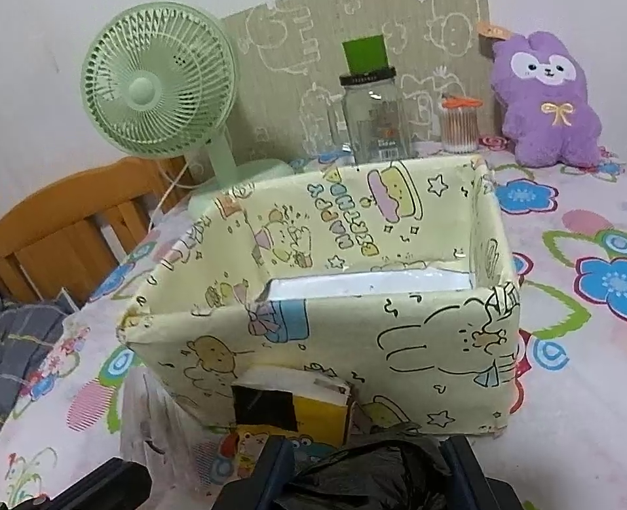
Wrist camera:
Query: Looking at this photo, what's the depth of the purple plush rabbit near (x=547, y=99)?
Result: about 0.425 meters
Query: Which is the more distant of the small yellow carton near (x=298, y=407) and the green fan near (x=154, y=92)?
Result: the green fan
Query: Report the depth value at the pale yellow fabric box near (x=370, y=348).
Result: about 0.158 meters
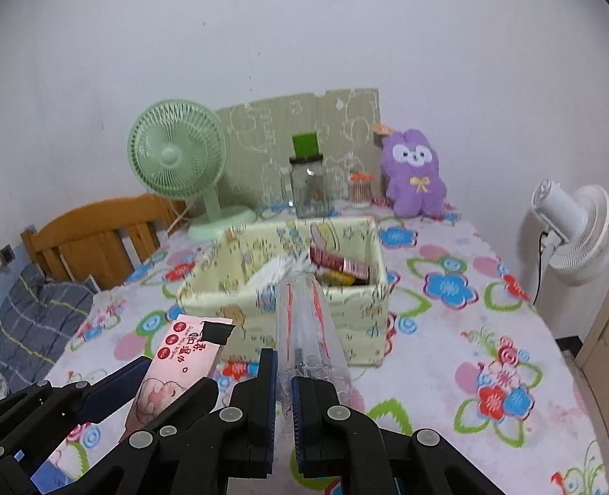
Query: Looking at this photo, what's the depth of the spot at (x=94, y=412)?
Result: about 0.092 meters
Query: Which is the more distant of the flowered tablecloth near (x=494, y=339) and the spot at (x=503, y=206)?
Result: the spot at (x=503, y=206)
Query: Report the depth value at the spot at (x=277, y=179).
Result: about 0.736 meters
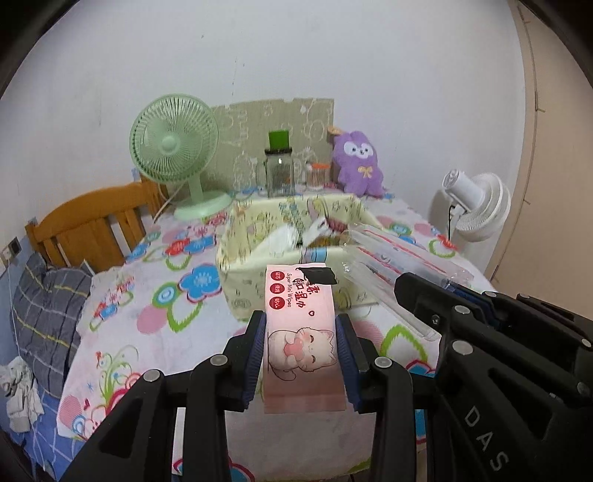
Query: Looking at this photo, what's the depth of the spot at (x=489, y=227)?
Result: about 0.566 meters
Query: Which is the more distant of the purple plush toy near (x=358, y=163) and the green desk fan near (x=174, y=148)?
Result: the purple plush toy
Query: Report the depth value at the spot at (x=262, y=164).
Result: about 0.664 meters
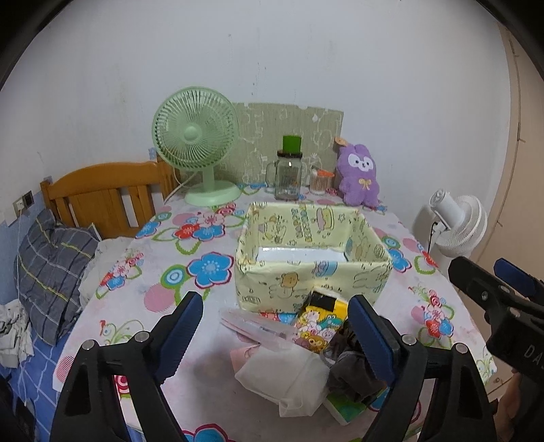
Query: Looking at this photo, what's the depth of the spot at (x=181, y=384)?
Result: about 0.181 meters
Query: Which is the more distant of the crumpled white soft pack near (x=282, y=374) and the spot at (x=323, y=288)?
Result: the spot at (x=323, y=288)
Query: Report the depth value at the spot at (x=311, y=380).
Result: about 0.165 meters
